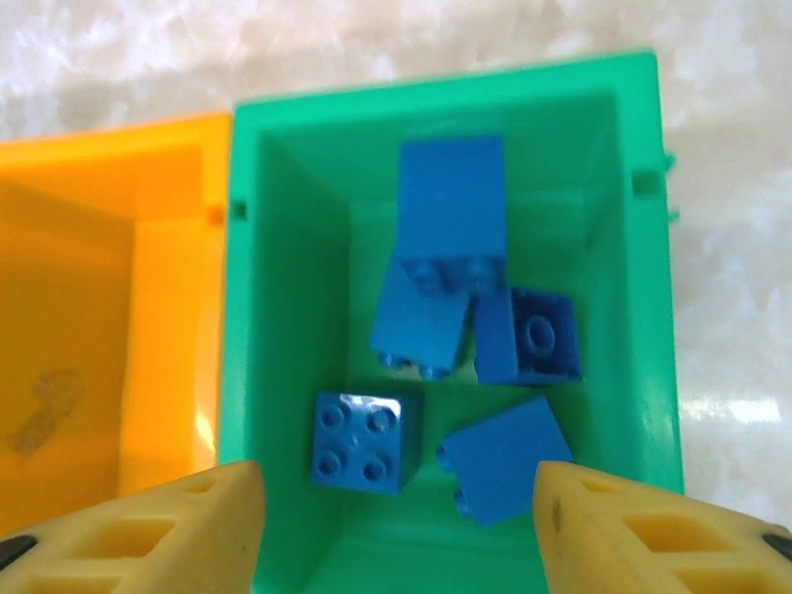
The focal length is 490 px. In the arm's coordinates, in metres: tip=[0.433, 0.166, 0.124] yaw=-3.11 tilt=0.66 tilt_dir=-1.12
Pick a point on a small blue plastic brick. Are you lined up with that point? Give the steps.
Small blue plastic brick: pixel (493, 457)
Where the gripper would land if it went straight down: (465, 435)
Error right in the picture ≈ 0.009 m
Error up in the picture ≈ -0.006 m
Picture right, in the arm's axes = (cos(yaw), sin(yaw)) = (cos(-3.11), sin(-3.11)) = (-1.000, -0.032)
Picture up, in the arm's axes = (-sin(yaw), cos(yaw)) = (0.032, -1.000)
Move = error right × picture right + error up × picture up = 0.009 × (-1.000, -0.032) + (-0.006) × (0.032, -1.000) = (-0.009, 0.006) m
Goal = tip + move = (0.433, 0.166) + (-0.009, 0.006) = (0.424, 0.172) m
Length of the move = √((-0.009)² + 0.006²) = 0.011 m
Lined up (within 0.02 m)? 0.011 < 0.02, so yes
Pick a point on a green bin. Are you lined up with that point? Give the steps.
Green bin: pixel (314, 160)
Where the gripper would land if it went straight down: (465, 435)
Error right in the picture ≈ -0.046 m
Error up in the picture ≈ 0.095 m
Picture right, in the arm's axes = (cos(yaw), sin(yaw)) = (cos(-3.11), sin(-3.11)) = (-1.000, -0.032)
Picture up, in the arm's axes = (-sin(yaw), cos(yaw)) = (0.032, -1.000)
Move = error right × picture right + error up × picture up = -0.046 × (-1.000, -0.032) + 0.095 × (0.032, -1.000) = (0.049, -0.094) m
Goal = tip + move = (0.433, 0.166) + (0.049, -0.094) = (0.482, 0.072) m
Length of the move = √(0.049² + (-0.094)²) = 0.106 m
Lined up (within 0.02 m)? 0.106 ≥ 0.02, so no
